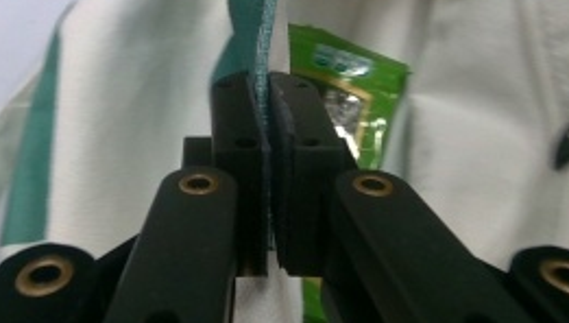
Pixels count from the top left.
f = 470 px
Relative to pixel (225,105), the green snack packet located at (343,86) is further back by 13.1 centimetres.
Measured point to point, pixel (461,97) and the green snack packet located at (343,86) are 5.7 centimetres apart.
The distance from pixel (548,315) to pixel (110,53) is 16.1 centimetres.
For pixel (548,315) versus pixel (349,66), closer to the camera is pixel (548,315).
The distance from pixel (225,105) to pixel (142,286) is 5.1 centimetres.
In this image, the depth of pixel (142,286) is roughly 5.6 centimetres.
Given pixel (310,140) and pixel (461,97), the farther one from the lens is pixel (461,97).
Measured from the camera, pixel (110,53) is 17.4 centimetres away.
